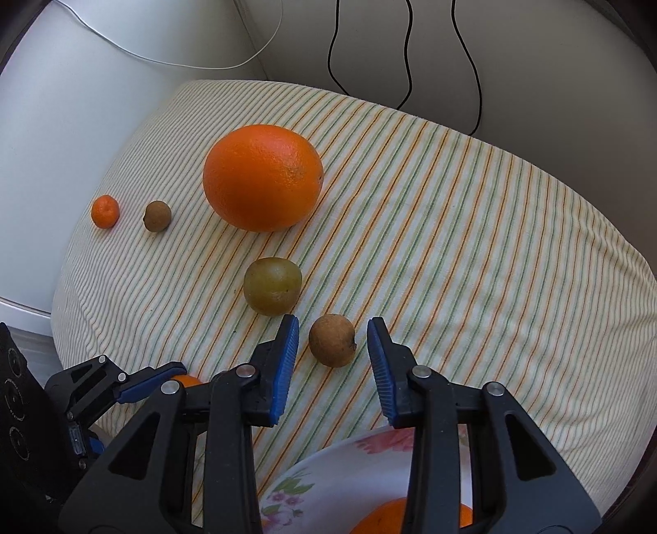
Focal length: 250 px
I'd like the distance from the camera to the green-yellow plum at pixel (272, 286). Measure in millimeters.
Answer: 128 mm
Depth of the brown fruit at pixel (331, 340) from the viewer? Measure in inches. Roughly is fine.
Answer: 5 in
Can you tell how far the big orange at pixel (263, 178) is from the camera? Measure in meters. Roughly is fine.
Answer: 0.12 m
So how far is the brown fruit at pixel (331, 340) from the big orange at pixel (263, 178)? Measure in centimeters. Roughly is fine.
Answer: 9 cm
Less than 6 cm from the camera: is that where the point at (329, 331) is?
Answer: No
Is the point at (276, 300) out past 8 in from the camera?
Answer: No
